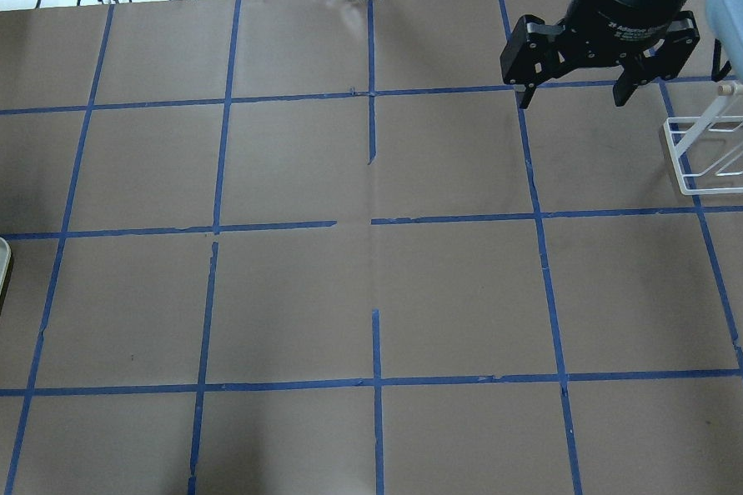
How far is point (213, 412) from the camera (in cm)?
77.9
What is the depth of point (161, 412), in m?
0.782
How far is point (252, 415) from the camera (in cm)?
77.5
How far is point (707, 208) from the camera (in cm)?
86.5
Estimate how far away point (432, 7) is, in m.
1.049
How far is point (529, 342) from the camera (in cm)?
79.7
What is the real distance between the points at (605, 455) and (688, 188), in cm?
41.5
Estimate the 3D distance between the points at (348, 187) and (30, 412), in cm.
54.7
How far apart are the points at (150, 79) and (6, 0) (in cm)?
48.3
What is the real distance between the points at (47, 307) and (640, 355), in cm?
84.2
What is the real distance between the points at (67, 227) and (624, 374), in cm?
84.1
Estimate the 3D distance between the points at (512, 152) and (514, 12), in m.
0.295
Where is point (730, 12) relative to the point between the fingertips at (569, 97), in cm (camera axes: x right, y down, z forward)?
-3.1, 2.7, -29.3
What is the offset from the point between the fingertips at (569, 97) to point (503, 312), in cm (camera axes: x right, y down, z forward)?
-0.2, 24.2, 25.4
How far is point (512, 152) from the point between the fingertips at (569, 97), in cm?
36.1
